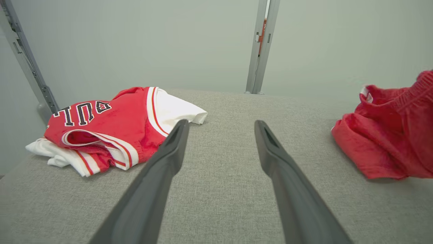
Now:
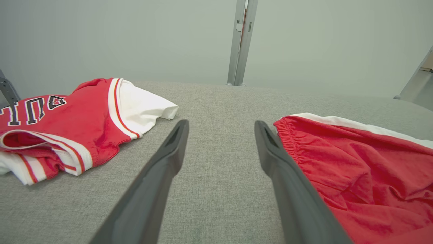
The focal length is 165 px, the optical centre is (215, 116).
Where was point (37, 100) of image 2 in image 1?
[86, 105]
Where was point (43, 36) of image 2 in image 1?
[80, 47]
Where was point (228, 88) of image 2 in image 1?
[250, 97]
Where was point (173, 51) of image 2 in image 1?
[195, 61]
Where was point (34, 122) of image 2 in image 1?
[85, 123]
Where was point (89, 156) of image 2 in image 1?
[136, 153]
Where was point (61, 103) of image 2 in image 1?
[107, 108]
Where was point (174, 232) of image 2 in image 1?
[211, 222]
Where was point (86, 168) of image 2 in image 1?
[133, 164]
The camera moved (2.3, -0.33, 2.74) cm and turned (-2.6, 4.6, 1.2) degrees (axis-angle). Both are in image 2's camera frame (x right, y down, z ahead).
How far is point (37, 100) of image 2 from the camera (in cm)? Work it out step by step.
Same point in image 1: (86, 105)
Lens distortion: too large to triangulate
Depth ≈ 25.6 cm
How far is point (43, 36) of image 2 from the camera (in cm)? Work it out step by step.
Same point in image 1: (80, 47)
Lens distortion: too large to triangulate
Depth ≈ 59.5 cm
